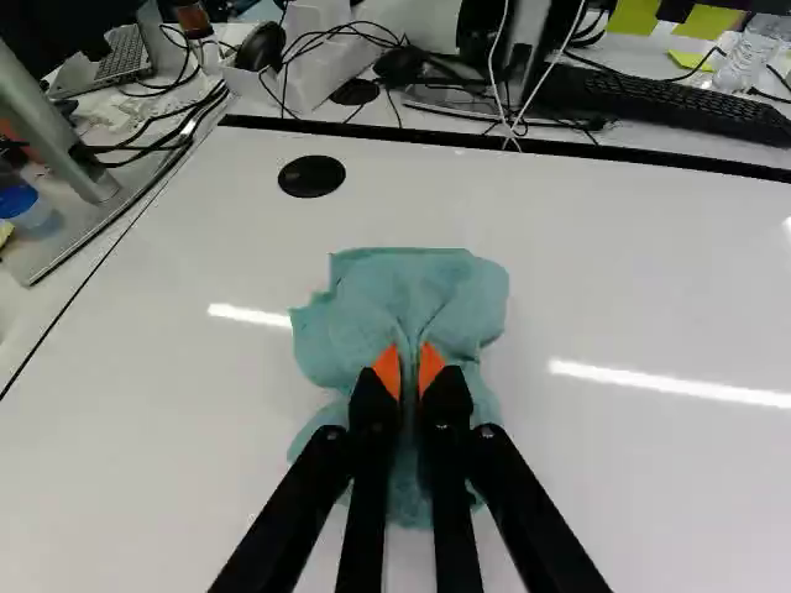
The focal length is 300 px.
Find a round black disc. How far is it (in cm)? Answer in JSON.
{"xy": [314, 176], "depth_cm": 39.6}
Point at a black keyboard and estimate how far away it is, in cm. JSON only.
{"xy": [572, 92], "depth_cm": 43.8}
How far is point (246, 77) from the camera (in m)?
0.455
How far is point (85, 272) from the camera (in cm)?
31.7
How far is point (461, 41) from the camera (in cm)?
49.5
